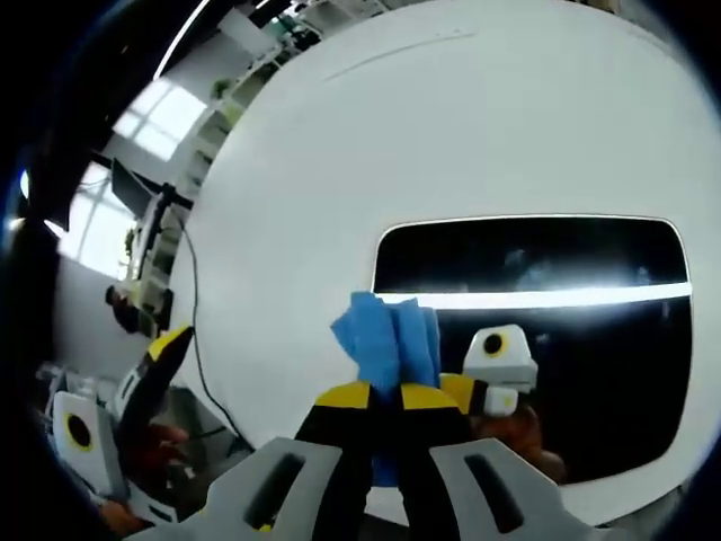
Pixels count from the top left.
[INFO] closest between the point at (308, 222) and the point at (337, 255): point at (337, 255)
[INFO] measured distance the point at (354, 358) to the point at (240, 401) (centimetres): 18
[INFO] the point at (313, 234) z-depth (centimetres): 21
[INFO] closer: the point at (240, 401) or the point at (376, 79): point at (240, 401)
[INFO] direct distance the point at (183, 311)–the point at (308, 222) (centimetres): 35
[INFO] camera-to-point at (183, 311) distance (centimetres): 35
